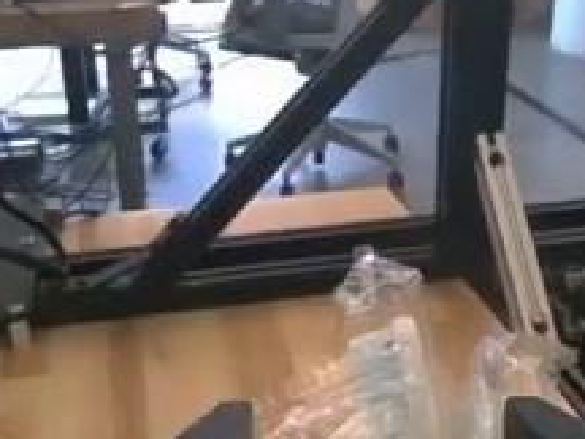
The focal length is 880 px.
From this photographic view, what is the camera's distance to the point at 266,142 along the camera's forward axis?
0.566 metres

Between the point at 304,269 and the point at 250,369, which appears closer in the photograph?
the point at 250,369

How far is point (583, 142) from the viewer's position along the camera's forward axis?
3.299 metres

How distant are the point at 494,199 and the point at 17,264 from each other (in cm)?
32.1

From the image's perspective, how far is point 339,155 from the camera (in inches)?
122.47

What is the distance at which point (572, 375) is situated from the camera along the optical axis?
0.505 metres

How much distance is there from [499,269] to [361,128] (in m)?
2.574

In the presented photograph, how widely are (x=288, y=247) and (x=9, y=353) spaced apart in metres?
0.204

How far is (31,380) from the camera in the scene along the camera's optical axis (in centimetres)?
52.2

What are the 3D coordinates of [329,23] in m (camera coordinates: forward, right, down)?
(2.753, 0.114, -0.606)

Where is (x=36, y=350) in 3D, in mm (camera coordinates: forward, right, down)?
(555, -162, 84)

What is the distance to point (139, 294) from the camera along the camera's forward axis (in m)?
0.587

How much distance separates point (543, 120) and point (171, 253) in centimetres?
318.4

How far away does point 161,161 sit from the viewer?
10.225 ft

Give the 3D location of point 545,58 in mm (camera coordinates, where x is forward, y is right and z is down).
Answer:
(4413, 1269, -803)

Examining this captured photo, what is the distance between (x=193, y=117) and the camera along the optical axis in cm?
348.9

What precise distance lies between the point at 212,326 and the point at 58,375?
0.338ft

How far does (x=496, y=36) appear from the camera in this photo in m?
0.561

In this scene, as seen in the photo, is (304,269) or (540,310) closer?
(540,310)

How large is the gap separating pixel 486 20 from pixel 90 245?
1.118 feet
